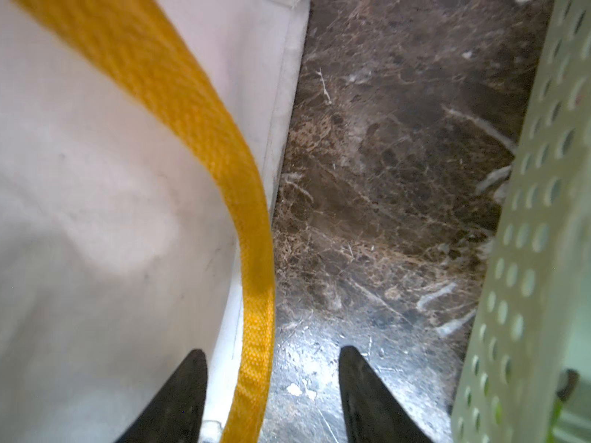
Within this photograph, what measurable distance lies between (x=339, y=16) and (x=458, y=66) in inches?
3.16

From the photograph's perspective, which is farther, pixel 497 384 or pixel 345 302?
pixel 345 302

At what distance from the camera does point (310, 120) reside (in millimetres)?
174

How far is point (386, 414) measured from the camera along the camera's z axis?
6.5 centimetres

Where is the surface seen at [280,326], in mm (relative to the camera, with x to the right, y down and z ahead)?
(-12, 73, 184)

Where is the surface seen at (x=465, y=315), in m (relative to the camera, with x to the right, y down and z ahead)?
(0.092, 0.048, 0.146)

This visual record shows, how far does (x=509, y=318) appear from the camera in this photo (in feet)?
0.325

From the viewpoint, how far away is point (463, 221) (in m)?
0.146

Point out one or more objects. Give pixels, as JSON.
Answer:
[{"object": "green lattice basket", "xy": [541, 230]}]

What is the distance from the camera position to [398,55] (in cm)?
15.6

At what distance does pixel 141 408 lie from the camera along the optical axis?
168 mm

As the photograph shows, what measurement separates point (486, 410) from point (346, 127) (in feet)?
0.479

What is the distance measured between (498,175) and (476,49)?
0.065 metres

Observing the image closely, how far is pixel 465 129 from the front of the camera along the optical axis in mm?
145

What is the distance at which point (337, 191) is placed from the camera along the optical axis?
0.169 metres

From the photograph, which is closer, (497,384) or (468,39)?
(497,384)

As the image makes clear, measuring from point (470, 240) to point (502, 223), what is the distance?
1.6 centimetres

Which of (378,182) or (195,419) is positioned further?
(378,182)
